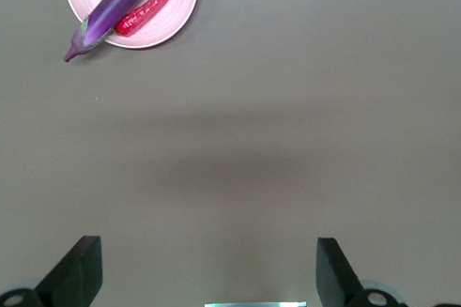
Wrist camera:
What's the lateral misalignment of the red chili pepper relative to the jaws, in inches? Round it.

left 5 inches

How much reach is still needed along the approach axis to get level with the red chili pepper, in inches? Round it.

about 16 inches

